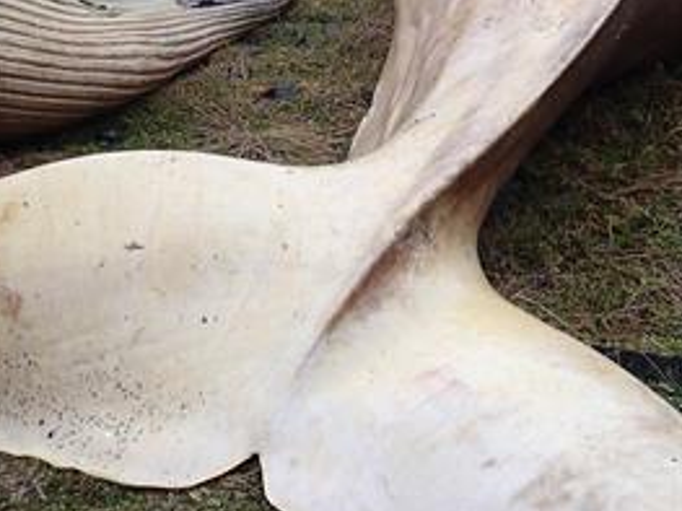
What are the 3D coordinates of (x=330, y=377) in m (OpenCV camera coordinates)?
(-0.02, 0.19, 2.06)

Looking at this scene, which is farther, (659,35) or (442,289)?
(659,35)

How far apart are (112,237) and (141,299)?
0.37 feet

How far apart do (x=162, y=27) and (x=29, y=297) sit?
5.77 feet

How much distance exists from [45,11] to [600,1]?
149cm

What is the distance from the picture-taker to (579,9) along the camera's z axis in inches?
109

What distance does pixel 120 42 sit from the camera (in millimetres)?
3572

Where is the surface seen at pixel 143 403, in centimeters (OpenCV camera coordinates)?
(-31, 23, 211)

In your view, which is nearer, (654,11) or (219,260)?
(219,260)

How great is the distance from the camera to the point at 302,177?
7.68 feet

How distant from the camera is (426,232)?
2.32m

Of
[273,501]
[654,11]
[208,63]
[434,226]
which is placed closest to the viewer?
[273,501]

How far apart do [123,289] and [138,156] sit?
0.86 ft

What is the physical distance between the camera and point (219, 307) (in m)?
2.12

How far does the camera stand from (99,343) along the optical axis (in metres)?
2.11

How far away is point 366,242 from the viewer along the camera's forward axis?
2.23 metres

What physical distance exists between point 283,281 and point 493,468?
0.48 m

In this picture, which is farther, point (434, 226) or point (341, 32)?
point (341, 32)

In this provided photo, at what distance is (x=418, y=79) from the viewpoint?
9.50 ft

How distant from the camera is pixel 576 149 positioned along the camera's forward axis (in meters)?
3.26

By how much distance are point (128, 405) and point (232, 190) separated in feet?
1.32

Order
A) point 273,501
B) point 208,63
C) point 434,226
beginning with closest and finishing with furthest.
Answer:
point 273,501 → point 434,226 → point 208,63

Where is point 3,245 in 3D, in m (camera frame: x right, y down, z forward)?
(-0.55, -0.02, 2.17)
